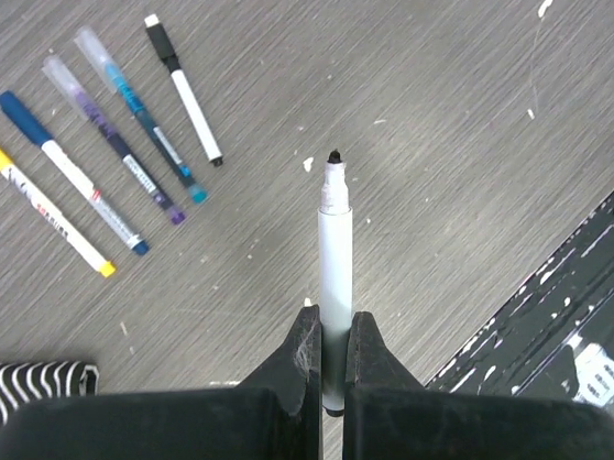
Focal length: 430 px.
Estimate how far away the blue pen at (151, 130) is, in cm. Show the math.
Actual size ≈ 14.2 cm
Edge pixels: (79, 30), (202, 200)
Size in the image = √((202 − 79)² + (200 − 30)²) = 210 px
Distance from the camera = focal length × actual size ÷ size in the image = 430 × 14.2 ÷ 210 = 29.1 cm
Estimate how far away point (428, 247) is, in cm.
34.2
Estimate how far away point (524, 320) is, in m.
0.355
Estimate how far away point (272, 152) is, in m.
0.323
